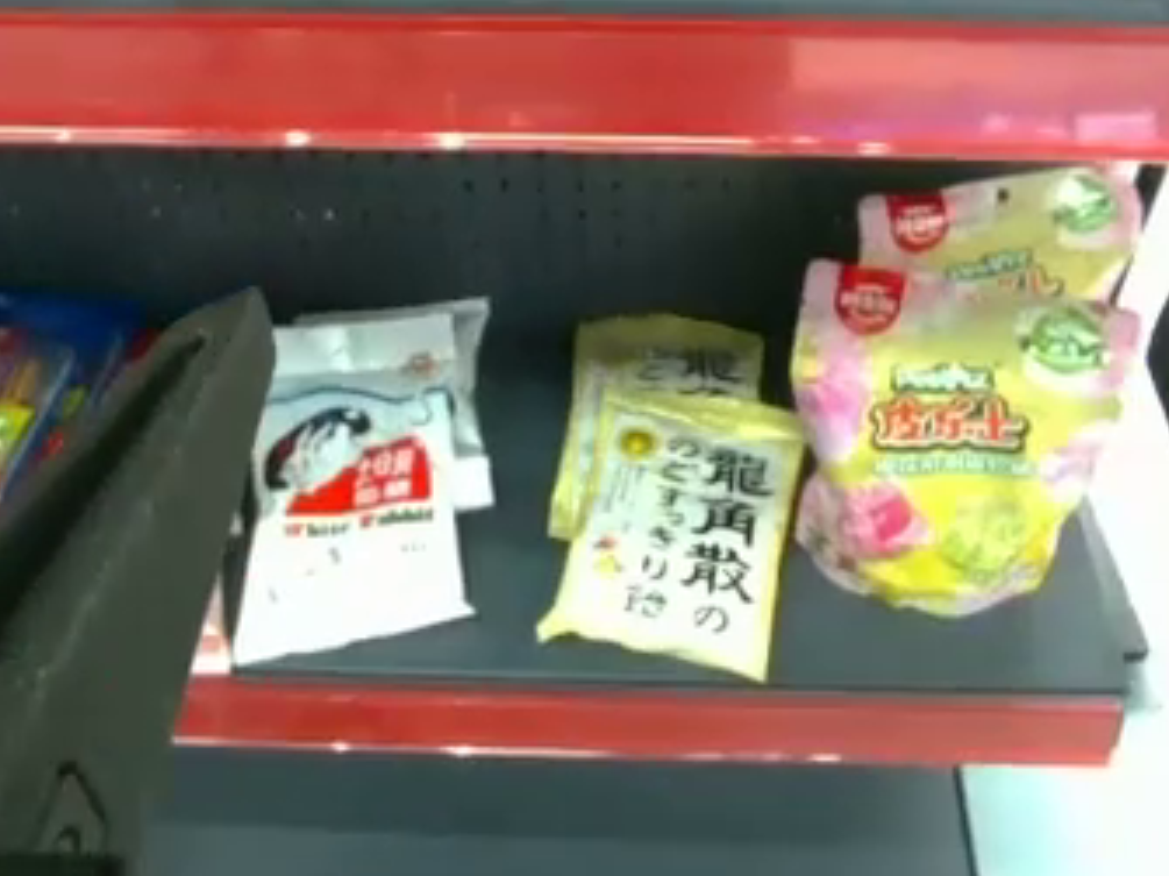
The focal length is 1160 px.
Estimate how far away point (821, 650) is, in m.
0.665
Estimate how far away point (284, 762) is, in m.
1.034
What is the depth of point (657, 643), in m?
0.653
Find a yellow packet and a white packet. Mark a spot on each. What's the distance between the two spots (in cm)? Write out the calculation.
Yellow packet: pixel (696, 469), depth ~ 72.4 cm
White packet: pixel (354, 577), depth ~ 67.5 cm
Difference across the image ~ 21.2 cm
Depth difference = 72.4 - 67.5 = 4.9 cm
Straight-line distance = sqrt(difference across the image**2 + depth difference**2) = sqrt(21.2**2 + 4.9**2) = 21.8 cm
